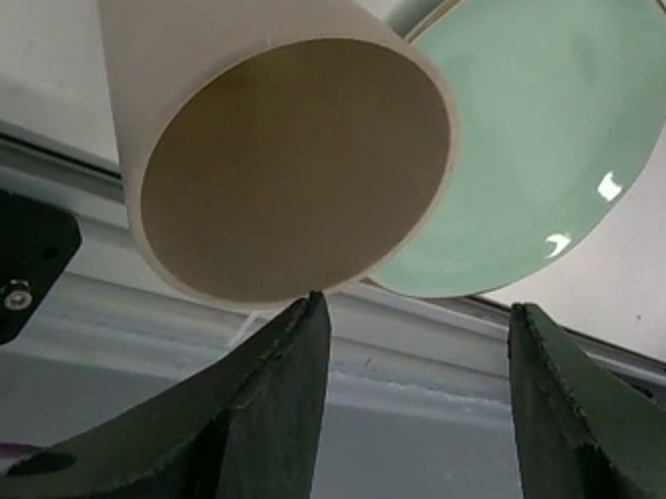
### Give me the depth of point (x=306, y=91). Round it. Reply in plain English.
Point (x=306, y=91) lies at roughly 27 cm from the camera.

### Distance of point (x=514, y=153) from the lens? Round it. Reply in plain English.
The estimated depth of point (x=514, y=153) from the camera is 40 cm.

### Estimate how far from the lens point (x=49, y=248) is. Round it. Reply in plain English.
Point (x=49, y=248) appears at a camera distance of 34 cm.

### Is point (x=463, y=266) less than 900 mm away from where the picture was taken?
Yes

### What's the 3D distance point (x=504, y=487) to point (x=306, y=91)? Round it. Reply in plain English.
From point (x=504, y=487) to point (x=306, y=91) it is 53 cm.

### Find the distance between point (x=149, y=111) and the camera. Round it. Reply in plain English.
Measured from the camera, point (x=149, y=111) is 18 cm away.

